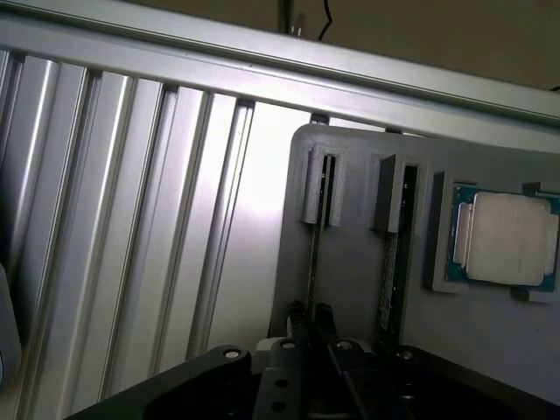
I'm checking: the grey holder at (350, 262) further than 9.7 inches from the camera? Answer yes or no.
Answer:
No
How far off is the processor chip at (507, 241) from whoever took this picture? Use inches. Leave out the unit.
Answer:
6.3
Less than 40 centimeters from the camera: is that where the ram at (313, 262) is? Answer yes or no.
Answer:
Yes
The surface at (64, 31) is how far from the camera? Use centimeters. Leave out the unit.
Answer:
17.8
